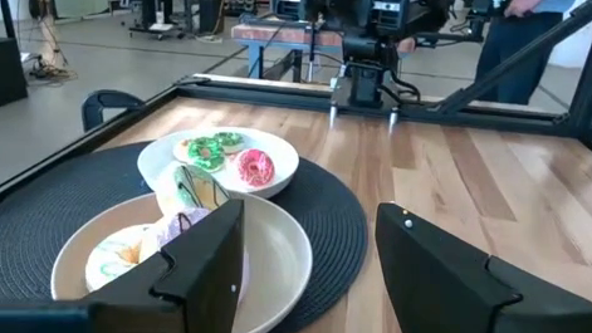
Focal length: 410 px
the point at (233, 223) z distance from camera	9 centimetres.
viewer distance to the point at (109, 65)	373 centimetres.
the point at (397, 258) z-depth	9 centimetres.
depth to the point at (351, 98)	76 centimetres.
